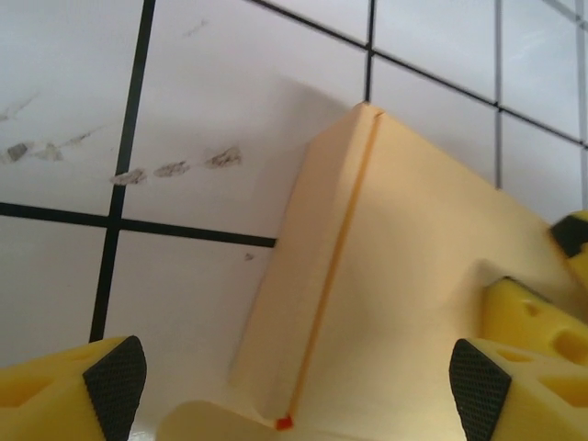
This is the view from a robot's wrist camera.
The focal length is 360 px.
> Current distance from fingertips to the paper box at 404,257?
5.1 cm
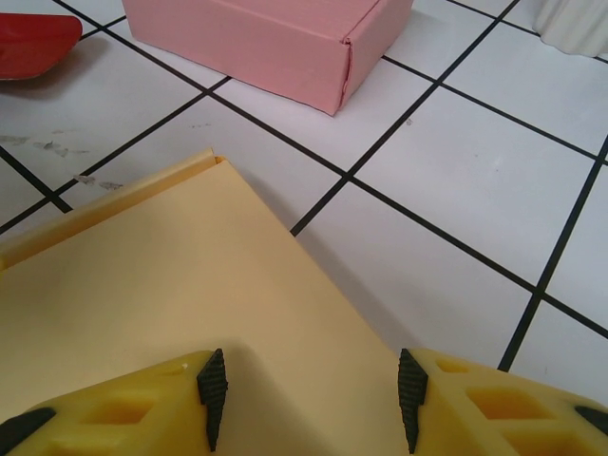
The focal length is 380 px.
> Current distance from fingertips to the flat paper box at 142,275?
5.8 cm
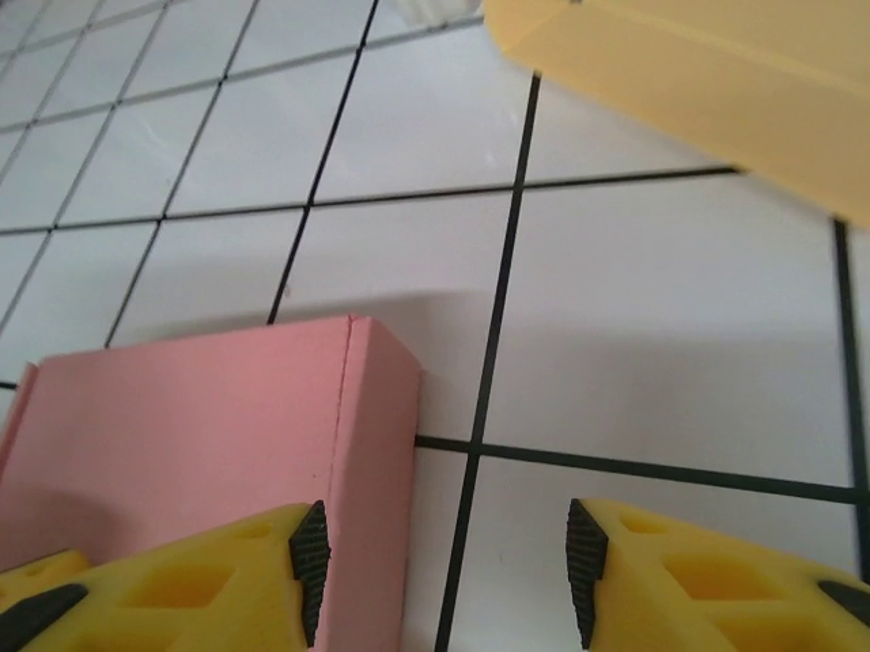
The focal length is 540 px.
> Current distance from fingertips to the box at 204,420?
10.1 cm
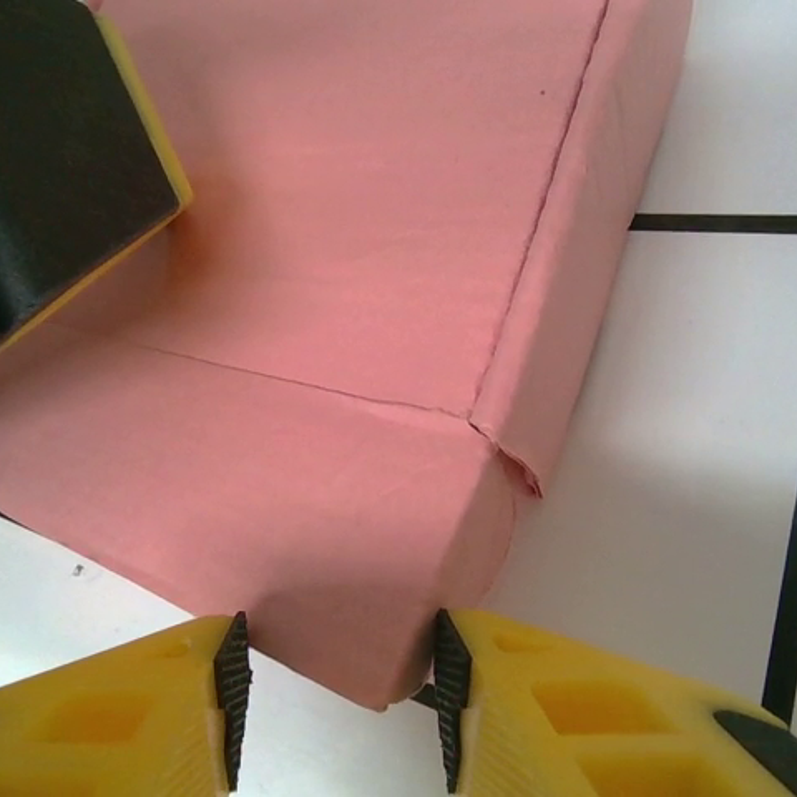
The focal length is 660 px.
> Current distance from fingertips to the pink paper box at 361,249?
6.3 cm
